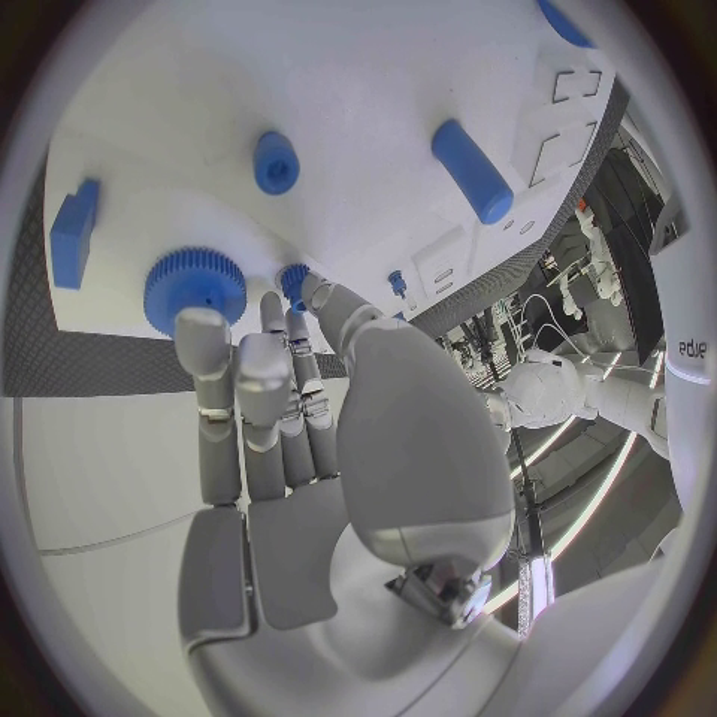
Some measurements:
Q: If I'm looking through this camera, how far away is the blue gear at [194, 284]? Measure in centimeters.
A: 8.1 centimeters
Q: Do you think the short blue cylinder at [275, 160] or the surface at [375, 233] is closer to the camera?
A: the short blue cylinder at [275, 160]
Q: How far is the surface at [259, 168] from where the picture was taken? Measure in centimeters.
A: 4.3 centimeters
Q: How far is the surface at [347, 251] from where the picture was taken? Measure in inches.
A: 4.7 inches
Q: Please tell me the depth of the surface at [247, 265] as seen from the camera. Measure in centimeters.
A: 10.3 centimeters
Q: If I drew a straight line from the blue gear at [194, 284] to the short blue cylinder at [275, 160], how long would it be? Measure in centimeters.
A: 7.2 centimeters
